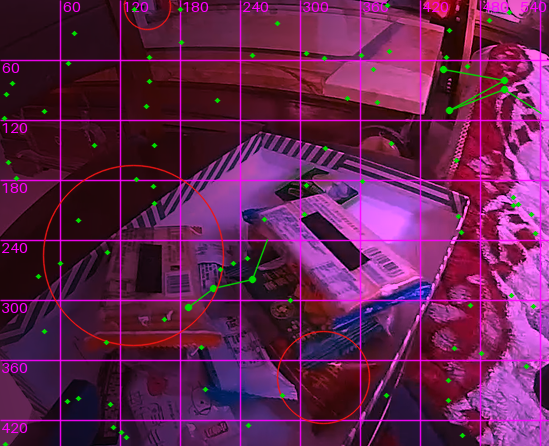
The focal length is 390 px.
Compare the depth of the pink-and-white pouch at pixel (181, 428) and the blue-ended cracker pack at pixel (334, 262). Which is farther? blue-ended cracker pack
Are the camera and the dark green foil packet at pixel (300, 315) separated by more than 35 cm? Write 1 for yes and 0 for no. 0
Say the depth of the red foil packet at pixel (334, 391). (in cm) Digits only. 18.8
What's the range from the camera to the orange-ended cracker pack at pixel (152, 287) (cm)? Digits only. 20.0
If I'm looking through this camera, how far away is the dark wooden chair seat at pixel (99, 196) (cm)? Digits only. 39.6
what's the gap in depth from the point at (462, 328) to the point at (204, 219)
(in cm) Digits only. 8.0
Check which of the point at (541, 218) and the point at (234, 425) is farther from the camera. point at (541, 218)
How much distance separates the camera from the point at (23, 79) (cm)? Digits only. 32.6
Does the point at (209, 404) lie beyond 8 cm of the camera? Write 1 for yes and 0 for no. 1
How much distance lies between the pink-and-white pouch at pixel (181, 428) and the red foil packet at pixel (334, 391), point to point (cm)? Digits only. 8.6
